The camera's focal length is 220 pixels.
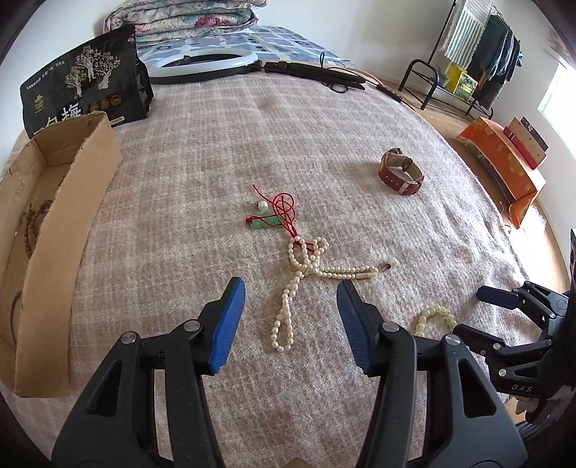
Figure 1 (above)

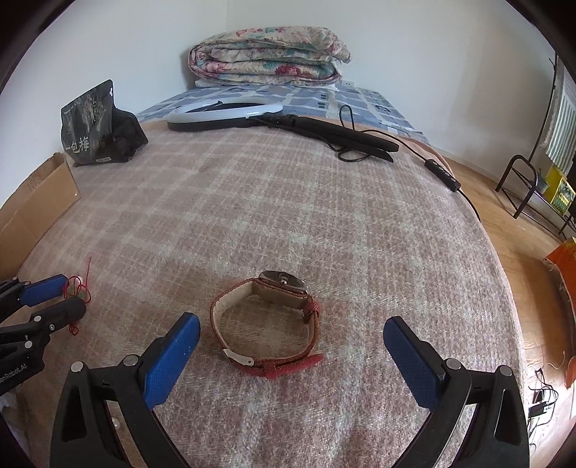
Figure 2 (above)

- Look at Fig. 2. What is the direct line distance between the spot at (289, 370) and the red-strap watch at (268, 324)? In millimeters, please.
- About 33 millimeters.
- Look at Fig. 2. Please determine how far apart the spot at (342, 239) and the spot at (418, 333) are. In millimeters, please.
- Looks like 92 millimeters.
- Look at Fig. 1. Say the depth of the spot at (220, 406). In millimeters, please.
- About 101 millimeters.
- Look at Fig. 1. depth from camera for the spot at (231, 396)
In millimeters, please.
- Close to 106 millimeters.
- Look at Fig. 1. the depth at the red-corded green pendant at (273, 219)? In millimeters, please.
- I'd estimate 180 millimeters.
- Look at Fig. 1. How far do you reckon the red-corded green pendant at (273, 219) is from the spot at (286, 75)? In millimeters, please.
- My estimate is 354 millimeters.
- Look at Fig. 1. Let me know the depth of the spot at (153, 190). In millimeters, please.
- Estimated at 176 millimeters.
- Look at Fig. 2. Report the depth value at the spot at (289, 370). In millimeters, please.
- 99 millimeters.
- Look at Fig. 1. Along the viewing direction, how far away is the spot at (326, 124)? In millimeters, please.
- 276 millimeters or so.
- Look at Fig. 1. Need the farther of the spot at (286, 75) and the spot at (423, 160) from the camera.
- The spot at (286, 75) is further away.
